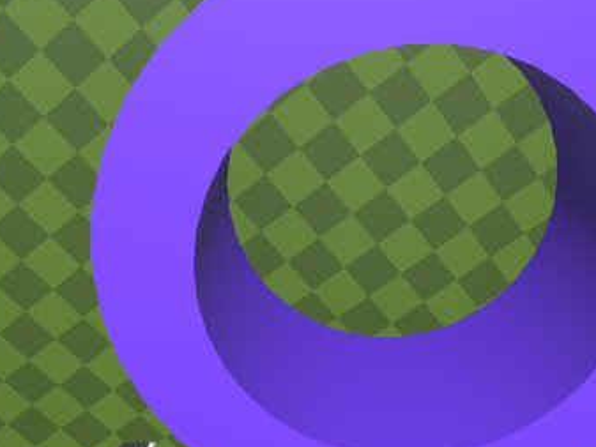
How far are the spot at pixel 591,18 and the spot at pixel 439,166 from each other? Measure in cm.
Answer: 6.1 centimeters.
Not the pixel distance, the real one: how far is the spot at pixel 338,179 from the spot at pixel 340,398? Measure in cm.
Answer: 5.0 centimeters.
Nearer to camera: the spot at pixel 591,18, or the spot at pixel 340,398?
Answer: The spot at pixel 591,18.
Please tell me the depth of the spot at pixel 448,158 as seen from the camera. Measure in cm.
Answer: 16.0 centimeters.
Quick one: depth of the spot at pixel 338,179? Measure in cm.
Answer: 16.2 centimeters.
